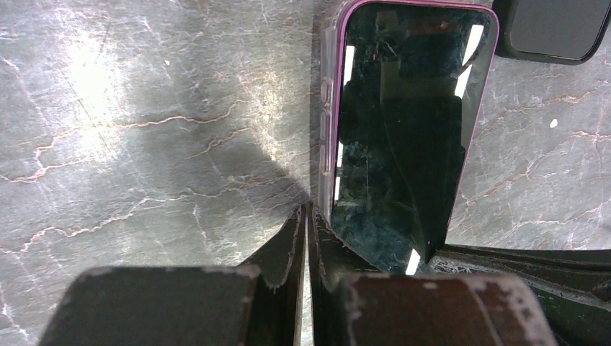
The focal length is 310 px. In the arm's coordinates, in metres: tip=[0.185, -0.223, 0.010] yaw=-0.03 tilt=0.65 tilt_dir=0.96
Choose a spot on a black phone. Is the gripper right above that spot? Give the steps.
Black phone: pixel (552, 30)
Going straight down, the gripper lands at: (304, 209)
Error right in the image ~ 0.132 m
Error up in the image ~ 0.084 m
Image right, in the arm's axes = (cos(yaw), sin(yaw)) = (cos(-0.03), sin(-0.03)) = (1.000, -0.030)
Image up, in the arm's axes = (-sin(yaw), cos(yaw)) = (0.030, 1.000)
Move = error right * image right + error up * image up = 0.132 * (1.000, -0.030) + 0.084 * (0.030, 1.000) = (0.135, 0.080) m
Target = tip + move = (0.185, -0.223) + (0.135, 0.080) = (0.320, -0.143) m
Distance to move = sqrt(0.135**2 + 0.080**2) = 0.157 m
Lined up (within 0.02 m)? 0.157 >= 0.02, so no
